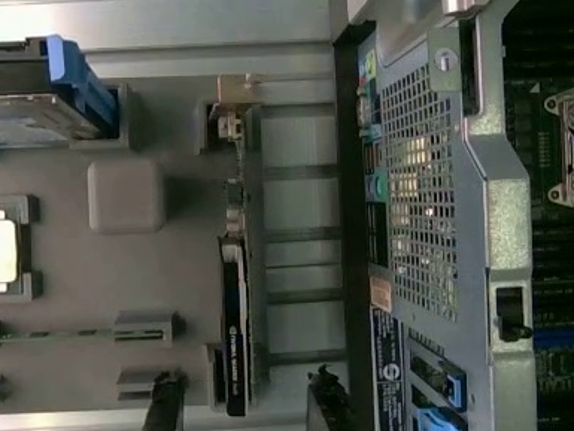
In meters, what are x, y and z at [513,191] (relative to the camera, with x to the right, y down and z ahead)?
(0.080, -0.008, 0.219)

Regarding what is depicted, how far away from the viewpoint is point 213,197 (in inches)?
14.48

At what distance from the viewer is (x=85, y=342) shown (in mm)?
354

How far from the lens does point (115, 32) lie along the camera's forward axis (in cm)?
36.2

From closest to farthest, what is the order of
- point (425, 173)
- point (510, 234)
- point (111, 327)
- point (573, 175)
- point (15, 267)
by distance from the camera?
1. point (510, 234)
2. point (425, 173)
3. point (15, 267)
4. point (111, 327)
5. point (573, 175)

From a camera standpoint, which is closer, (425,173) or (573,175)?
(425,173)

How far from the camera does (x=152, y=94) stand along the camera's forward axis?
1.182ft

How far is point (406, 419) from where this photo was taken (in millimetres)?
372

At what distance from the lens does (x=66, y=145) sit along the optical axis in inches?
13.34

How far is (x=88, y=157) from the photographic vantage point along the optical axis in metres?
0.35

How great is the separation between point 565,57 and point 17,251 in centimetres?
35.4

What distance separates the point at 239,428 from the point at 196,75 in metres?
0.23

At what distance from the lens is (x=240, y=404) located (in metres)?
0.30

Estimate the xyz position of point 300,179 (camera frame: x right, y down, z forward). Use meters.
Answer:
(0.008, -0.023, 0.380)

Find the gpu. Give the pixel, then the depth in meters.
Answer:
(236, 306), 0.294 meters

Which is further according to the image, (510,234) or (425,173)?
(425,173)

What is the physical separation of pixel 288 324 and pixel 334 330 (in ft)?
0.10

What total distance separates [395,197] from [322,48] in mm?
121
